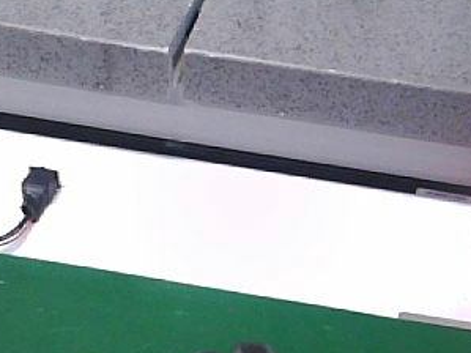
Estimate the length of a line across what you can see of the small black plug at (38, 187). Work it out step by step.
Real span ≈ 3.4 cm
Edges: (24, 214), (49, 170)
Apparent span = √((49 - 24)² + (214 - 170)²) = 51 px
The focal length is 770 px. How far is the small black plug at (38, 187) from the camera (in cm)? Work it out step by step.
Distance = focal length × real span / apparent span = 770 × 3.4 / 51 = 51.3 cm
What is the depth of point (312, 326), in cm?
36.7
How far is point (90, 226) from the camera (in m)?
0.51
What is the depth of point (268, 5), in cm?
53.8
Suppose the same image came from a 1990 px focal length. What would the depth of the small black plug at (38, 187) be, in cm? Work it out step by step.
Distance = focal length × real span / apparent span = 1990 × 3.4 / 51 = 132.7 cm
